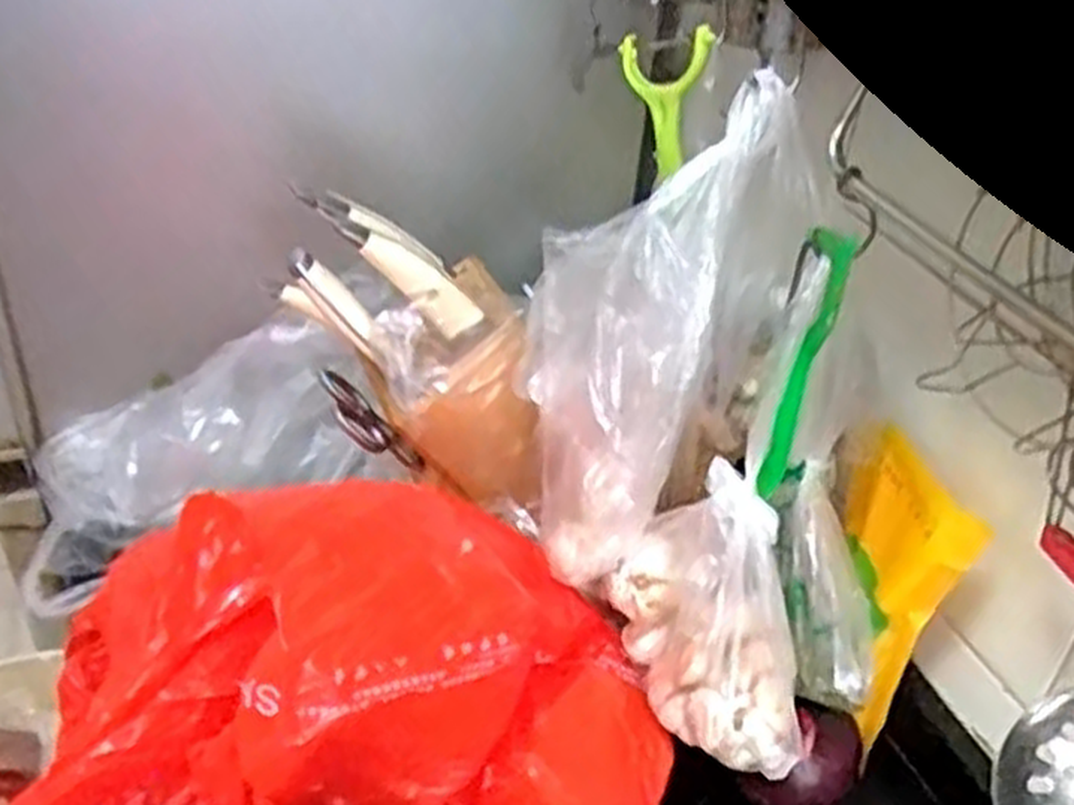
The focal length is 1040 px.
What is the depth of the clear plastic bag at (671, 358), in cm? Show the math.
Edges: (752, 74), (579, 584)
True span: about 30.1 cm
Apparent span = sqrt((752 - 579)^2 + (584 - 74)^2) = 539 px
Depth = focal length * true span / apparent span = 1040 * 30.1 / 539 = 58.1 cm
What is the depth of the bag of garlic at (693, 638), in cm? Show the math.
Edges: (715, 458), (754, 773)
True span: about 17.3 cm
Apparent span = sqrt((754 - 715)^2 + (773 - 458)^2) = 317 px
Depth = focal length * true span / apparent span = 1040 * 17.3 / 317 = 56.8 cm
